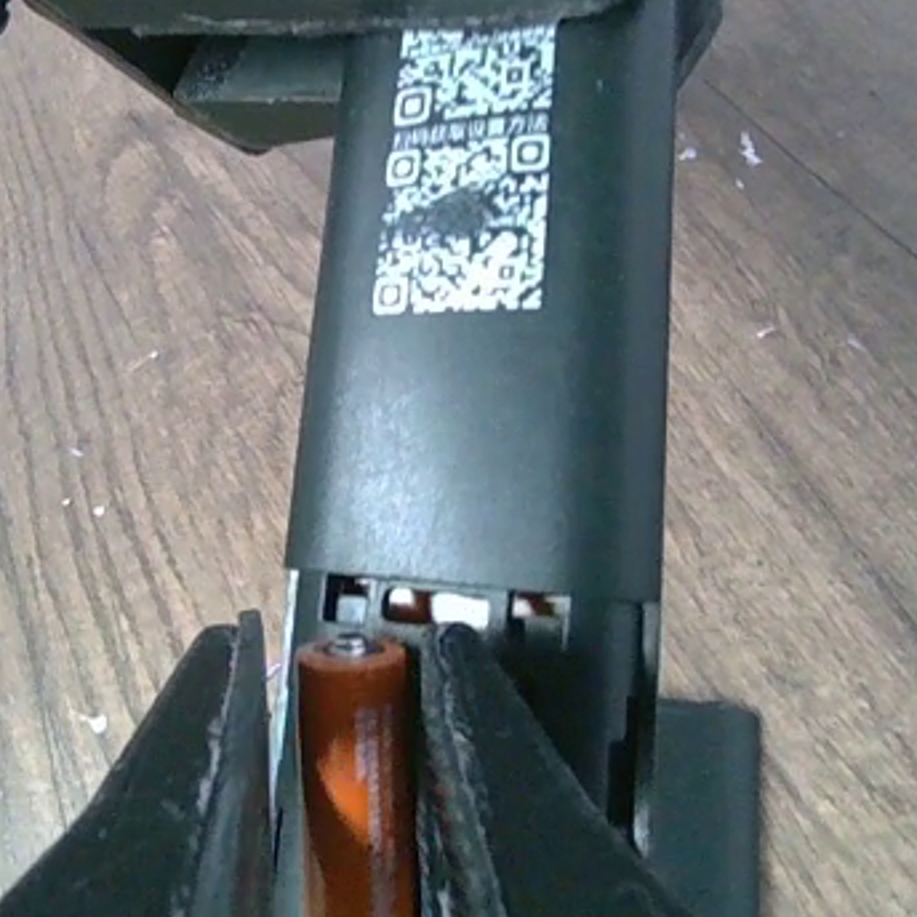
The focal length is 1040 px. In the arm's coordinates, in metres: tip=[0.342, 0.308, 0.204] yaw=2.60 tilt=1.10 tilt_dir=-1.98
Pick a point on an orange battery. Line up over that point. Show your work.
Orange battery: pixel (353, 779)
Where the gripper would land: (380, 687)
Gap right in the image ≈ -0.001 m
Gap up in the image ≈ -0.009 m
Image right, in the arm's axes = (cos(yaw), sin(yaw)) = (cos(2.60), sin(2.60)) = (-0.857, 0.516)
Image up, in the arm's axes = (-sin(yaw), cos(yaw)) = (-0.516, -0.857)
Move = gap right * image right + gap up * image up = -0.001 * (-0.857, 0.516) + (-0.009) * (-0.516, -0.857) = (0.006, 0.007) m
Goal = tip + move = (0.342, 0.308) + (0.006, 0.007) = (0.348, 0.315) m
Distance to move = sqrt(0.006^2 + 0.007^2) = 0.009 m
Lined up before moving (within 0.02 m)? 0.009 < 0.02, so yes
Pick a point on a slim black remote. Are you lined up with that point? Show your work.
Slim black remote: pixel (489, 339)
Where the gripper would land: (380, 687)
Gap right in the image ≈ 0.014 m
Gap up in the image ≈ 0.031 m
Image right, in the arm's axes = (cos(yaw), sin(yaw)) = (cos(2.60), sin(2.60)) = (-0.857, 0.516)
Image up, in the arm's axes = (-sin(yaw), cos(yaw)) = (-0.516, -0.857)
Move = gap right * image right + gap up * image up = 0.014 * (-0.857, 0.516) + 0.031 * (-0.516, -0.857) = (-0.028, -0.019) m
Goal = tip + move = (0.342, 0.308) + (-0.028, -0.019) = (0.314, 0.289) m
Distance to move = sqrt((-0.028)^2 + (-0.019)^2) = 0.034 m
Lined up (within 0.02 m)? 0.034 >= 0.02, so no
